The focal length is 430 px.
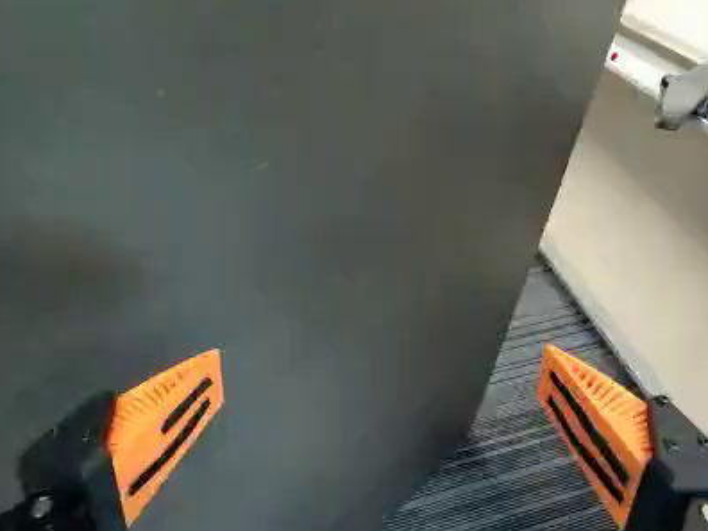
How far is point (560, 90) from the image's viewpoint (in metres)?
0.351

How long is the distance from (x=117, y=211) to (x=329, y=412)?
11.54 inches

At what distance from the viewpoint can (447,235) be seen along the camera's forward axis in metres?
0.362

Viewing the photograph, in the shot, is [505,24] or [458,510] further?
[458,510]

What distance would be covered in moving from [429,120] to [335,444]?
1.151 feet

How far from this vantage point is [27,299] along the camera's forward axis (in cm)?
16.4

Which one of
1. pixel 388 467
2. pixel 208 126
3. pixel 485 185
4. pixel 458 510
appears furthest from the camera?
pixel 458 510

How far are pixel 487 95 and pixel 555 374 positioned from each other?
0.198 metres

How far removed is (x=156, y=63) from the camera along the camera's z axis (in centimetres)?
14.6

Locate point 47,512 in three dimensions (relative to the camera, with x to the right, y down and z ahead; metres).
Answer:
(-0.073, 0.059, 0.103)

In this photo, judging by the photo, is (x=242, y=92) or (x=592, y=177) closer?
(x=242, y=92)

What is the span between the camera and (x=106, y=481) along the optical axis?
0.382 feet

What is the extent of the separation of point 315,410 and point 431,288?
15.3 cm

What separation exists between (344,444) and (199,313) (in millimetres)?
314

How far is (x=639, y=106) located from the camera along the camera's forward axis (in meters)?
0.928

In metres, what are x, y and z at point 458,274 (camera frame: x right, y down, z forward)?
(0.106, 0.009, 0.425)

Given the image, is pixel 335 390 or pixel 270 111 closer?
pixel 270 111

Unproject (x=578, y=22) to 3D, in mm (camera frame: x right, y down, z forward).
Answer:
(168, -183, 308)

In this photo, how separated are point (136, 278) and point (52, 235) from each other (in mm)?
38

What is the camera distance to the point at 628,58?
2.493 ft

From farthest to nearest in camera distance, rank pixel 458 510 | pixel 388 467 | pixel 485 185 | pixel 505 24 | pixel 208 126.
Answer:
pixel 458 510
pixel 388 467
pixel 485 185
pixel 505 24
pixel 208 126

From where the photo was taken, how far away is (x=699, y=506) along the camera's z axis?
4.00 inches

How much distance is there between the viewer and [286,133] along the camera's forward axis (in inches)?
7.68
